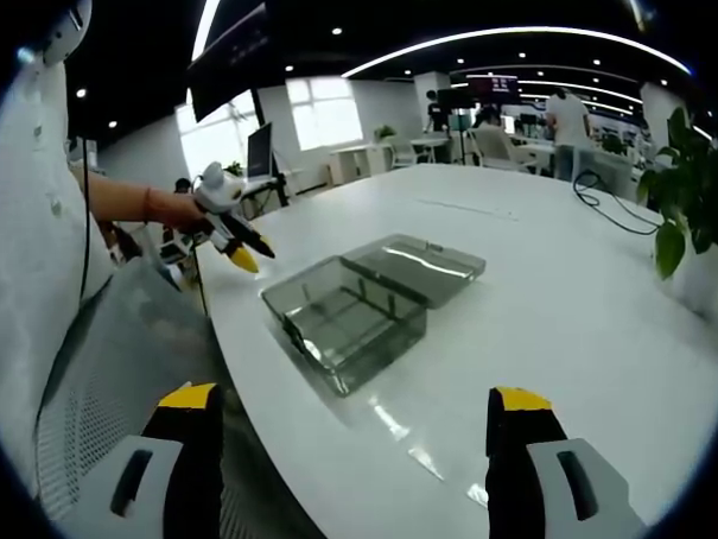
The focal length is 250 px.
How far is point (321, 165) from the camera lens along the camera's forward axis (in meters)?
4.991

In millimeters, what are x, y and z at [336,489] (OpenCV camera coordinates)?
(-16, 157, 127)

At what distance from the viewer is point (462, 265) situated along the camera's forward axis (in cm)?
30.9

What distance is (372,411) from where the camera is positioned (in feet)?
0.608

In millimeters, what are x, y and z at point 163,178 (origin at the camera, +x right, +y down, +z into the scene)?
(-3553, -1701, 3327)

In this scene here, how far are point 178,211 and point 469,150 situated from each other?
406.3cm

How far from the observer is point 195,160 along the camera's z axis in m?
3.597

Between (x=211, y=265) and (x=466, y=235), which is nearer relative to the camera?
(x=466, y=235)

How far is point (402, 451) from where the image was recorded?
0.487ft

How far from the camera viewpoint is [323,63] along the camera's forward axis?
394.5cm

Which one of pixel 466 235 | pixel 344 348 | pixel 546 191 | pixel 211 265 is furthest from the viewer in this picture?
pixel 546 191

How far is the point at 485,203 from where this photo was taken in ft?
1.885

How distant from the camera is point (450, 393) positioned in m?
0.184

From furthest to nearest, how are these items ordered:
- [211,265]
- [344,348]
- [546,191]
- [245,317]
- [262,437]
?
[546,191] → [211,265] → [245,317] → [344,348] → [262,437]

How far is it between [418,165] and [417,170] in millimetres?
174

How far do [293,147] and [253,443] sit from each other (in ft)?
17.333

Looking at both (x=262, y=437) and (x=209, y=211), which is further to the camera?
(x=209, y=211)

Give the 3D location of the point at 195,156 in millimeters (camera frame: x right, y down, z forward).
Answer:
(-3002, -2126, 3569)

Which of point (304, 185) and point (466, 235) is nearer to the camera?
point (466, 235)

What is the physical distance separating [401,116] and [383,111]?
56.3 centimetres

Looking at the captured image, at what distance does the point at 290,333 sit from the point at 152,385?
0.152 m

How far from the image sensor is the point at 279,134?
14.198 ft

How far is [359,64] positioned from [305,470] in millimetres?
6175
